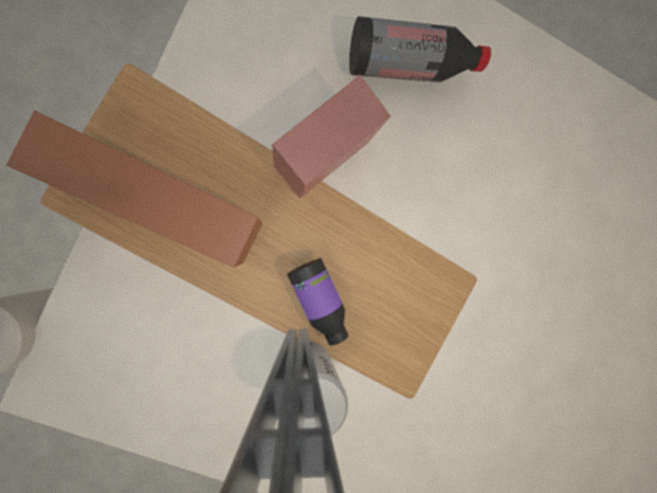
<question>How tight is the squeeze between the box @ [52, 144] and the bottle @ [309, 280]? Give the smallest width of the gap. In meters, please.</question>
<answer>0.06 m.</answer>
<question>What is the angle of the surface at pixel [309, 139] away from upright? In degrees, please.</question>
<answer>90 deg.</answer>
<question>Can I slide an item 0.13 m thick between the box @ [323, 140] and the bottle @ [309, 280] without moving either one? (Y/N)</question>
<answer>N.</answer>
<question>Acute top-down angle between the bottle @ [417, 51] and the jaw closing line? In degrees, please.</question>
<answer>2 deg.</answer>
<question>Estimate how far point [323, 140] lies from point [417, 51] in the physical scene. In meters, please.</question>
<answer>0.18 m.</answer>
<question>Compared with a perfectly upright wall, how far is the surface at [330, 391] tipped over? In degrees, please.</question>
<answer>90 deg.</answer>
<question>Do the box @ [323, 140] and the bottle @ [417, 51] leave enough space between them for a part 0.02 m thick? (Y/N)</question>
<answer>Y.</answer>
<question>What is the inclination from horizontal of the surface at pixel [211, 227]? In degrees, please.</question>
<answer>0 deg.</answer>
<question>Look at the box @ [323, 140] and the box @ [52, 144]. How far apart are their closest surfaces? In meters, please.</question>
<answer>0.06 m.</answer>
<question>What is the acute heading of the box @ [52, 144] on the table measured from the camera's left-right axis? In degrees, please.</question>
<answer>25 deg.</answer>
